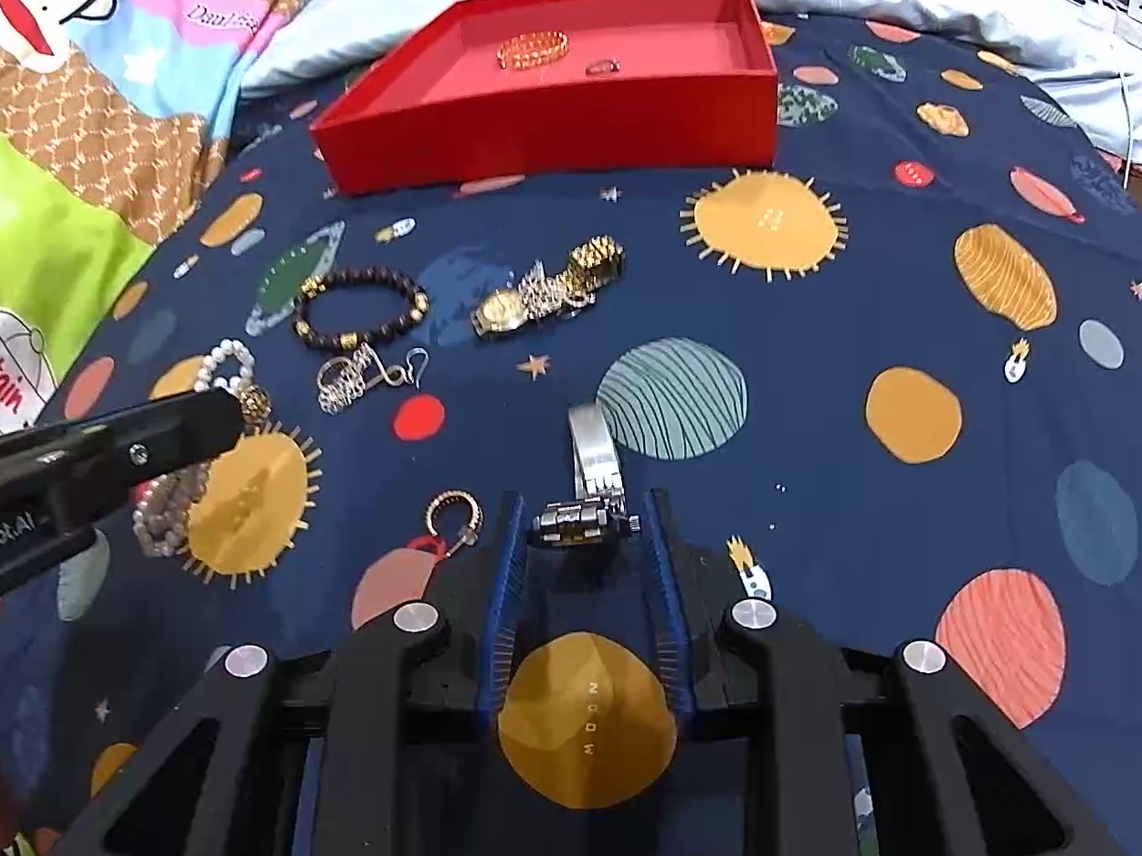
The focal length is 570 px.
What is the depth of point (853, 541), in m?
0.140
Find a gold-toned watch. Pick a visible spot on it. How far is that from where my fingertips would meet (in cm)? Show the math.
Where the fingertips would meet: pixel (589, 527), depth ≈ 12.9 cm
Gold-toned watch: pixel (594, 265), depth ≈ 21.3 cm
Ahead = object depth − fingertip depth = 21.3 − 12.9 = 8.4 cm
Right of the fingertips ≈ 0.2 cm
Down from the fingertips ≈ -7.7 cm
Total distance = √(ahead² + right² + down²) = √(8.4² + 0.2² + (-7.7)²) = 11.4 cm
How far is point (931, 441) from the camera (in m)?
0.153
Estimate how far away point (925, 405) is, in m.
0.160
